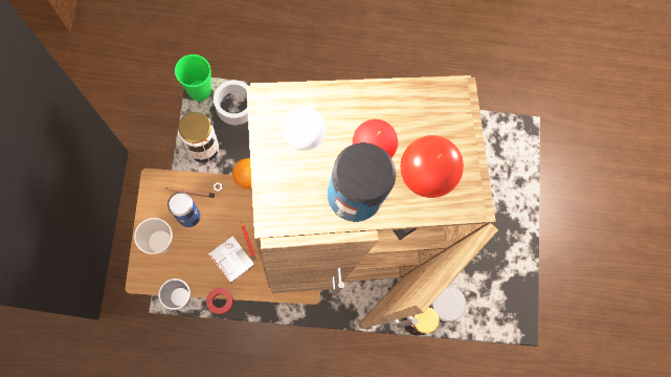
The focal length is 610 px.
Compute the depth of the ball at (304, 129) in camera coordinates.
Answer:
0.77m.
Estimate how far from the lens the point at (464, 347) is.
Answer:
2.18m.
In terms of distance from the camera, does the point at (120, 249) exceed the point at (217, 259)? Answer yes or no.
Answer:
Yes.
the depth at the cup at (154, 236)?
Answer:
1.43m.
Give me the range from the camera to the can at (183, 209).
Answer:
1.32m.
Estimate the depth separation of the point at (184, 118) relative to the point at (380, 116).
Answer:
0.52m.
